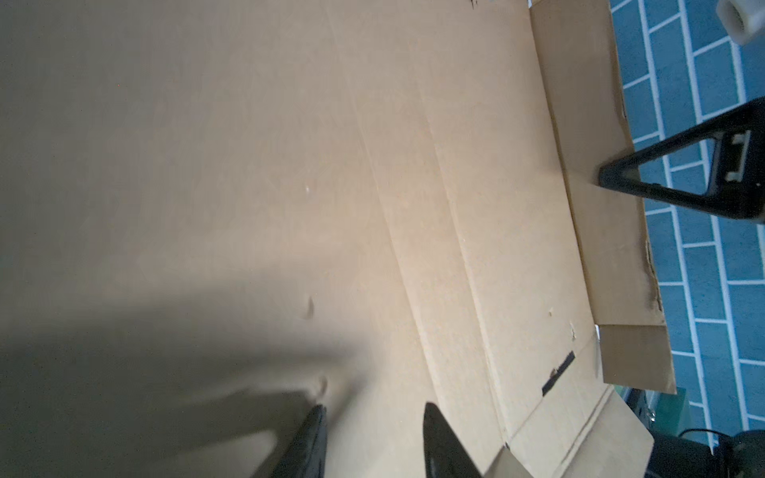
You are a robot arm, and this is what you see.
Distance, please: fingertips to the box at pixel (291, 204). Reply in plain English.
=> Distance is 0.078 m.
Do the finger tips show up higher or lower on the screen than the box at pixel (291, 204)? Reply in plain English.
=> The finger tips are lower in the image.
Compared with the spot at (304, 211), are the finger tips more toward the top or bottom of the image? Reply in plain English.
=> The finger tips are closer to the bottom edge than the spot at (304, 211).
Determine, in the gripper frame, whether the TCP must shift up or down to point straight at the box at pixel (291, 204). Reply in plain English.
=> It's up.
